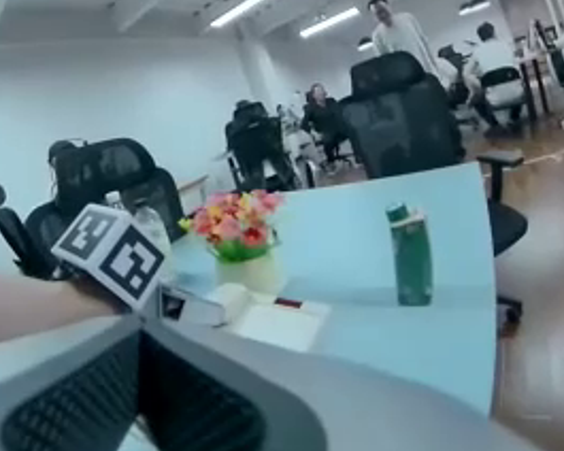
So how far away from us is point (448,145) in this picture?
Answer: 147.1 cm
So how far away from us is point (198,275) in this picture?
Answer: 71.0 cm
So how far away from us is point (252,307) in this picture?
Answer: 42.1 cm
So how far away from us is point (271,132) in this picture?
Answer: 262.6 cm
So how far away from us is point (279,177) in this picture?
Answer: 275.9 cm
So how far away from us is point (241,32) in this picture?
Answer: 466.4 cm
